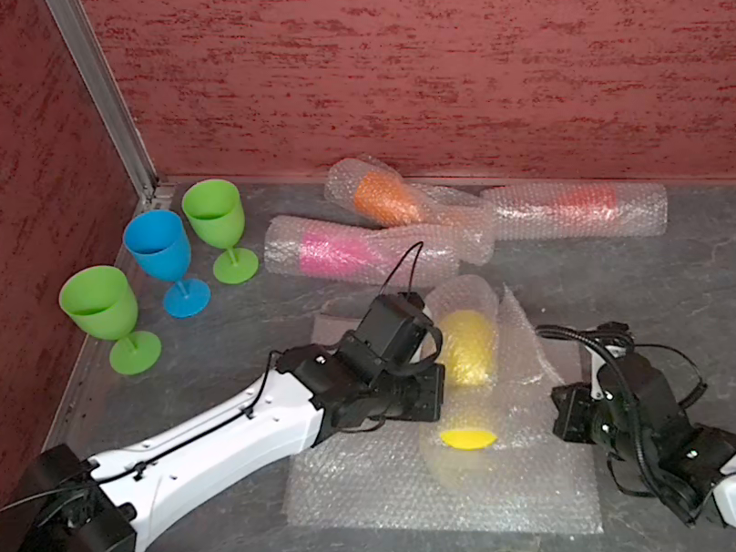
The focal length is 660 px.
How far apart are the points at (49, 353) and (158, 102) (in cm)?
44.5
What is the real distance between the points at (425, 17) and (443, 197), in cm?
29.1
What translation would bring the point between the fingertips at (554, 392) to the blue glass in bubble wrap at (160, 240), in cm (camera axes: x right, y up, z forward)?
-56.3, 20.3, 9.8
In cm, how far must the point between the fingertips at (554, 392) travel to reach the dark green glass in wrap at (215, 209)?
58.0
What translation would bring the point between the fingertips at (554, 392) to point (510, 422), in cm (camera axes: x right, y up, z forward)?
-6.2, -3.1, -3.2
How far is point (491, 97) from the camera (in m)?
1.108
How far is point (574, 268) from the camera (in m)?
1.112
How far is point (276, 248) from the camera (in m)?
1.037
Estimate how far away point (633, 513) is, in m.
0.862
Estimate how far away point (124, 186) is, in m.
1.211
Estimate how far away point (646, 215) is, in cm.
109.1
